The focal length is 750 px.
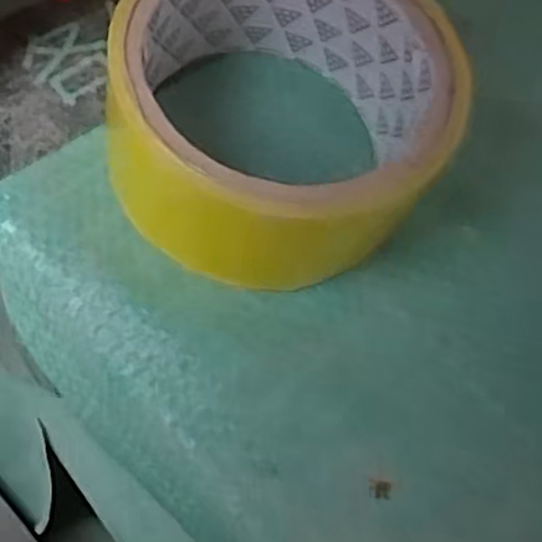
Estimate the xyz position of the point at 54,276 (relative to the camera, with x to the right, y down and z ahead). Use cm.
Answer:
(-5.9, 0.2, 20.0)

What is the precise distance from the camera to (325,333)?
21.2cm

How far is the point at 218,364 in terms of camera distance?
201 mm

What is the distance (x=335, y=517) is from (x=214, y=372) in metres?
0.04

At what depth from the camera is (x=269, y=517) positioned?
19.2 centimetres

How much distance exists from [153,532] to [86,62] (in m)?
0.16

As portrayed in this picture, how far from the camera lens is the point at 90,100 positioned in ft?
0.74

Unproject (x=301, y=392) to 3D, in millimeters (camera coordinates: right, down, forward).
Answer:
(7, 31, 204)

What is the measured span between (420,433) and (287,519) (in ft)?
0.14

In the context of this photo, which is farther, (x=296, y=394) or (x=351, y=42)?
(x=351, y=42)

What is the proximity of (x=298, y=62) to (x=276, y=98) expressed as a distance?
0.02m

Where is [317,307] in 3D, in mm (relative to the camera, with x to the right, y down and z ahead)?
(12, 9, 215)

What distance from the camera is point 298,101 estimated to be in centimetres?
24.6

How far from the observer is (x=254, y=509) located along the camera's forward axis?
192 mm

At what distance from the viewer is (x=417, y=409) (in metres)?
0.21

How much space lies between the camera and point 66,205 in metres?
0.21

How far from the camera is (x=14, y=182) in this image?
20.8 cm

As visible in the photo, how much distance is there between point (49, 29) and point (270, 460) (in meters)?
0.15

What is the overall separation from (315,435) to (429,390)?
3.5 cm

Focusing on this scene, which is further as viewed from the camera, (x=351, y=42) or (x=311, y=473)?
(x=351, y=42)
